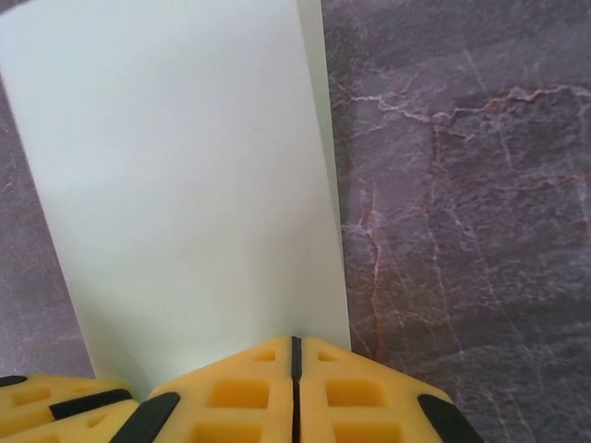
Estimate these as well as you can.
### Is the surface at 280,236 nearer the camera than the surface at 98,108 is?
Yes.

### Distance of the surface at 483,300 from the lens (inches)? A rough figure will do.
3 inches.

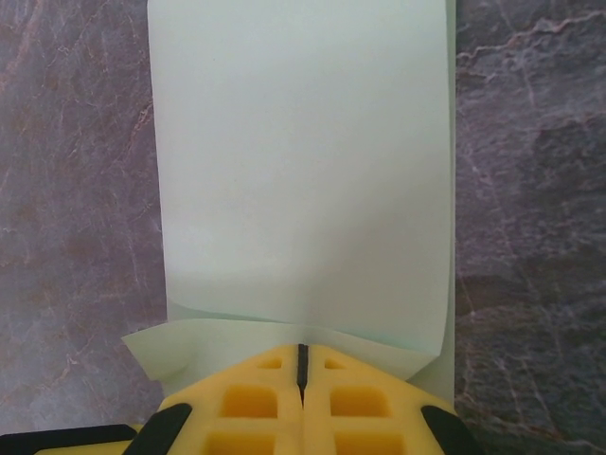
### Is the surface at 249,220 nearer the camera than the surface at 302,385 is?
No.

### Distance of the surface at 279,109 from the lens (inches)? A rough figure will do.
4 inches.

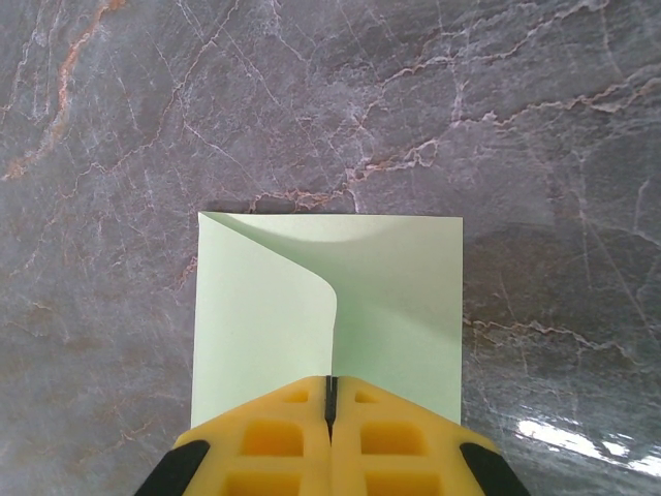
### Is the surface at 55,446 nearer the camera than the surface at 72,136 is?
No.

### Distance of the surface at 324,192 from the lens (inches)? A rough figure will do.
5 inches.

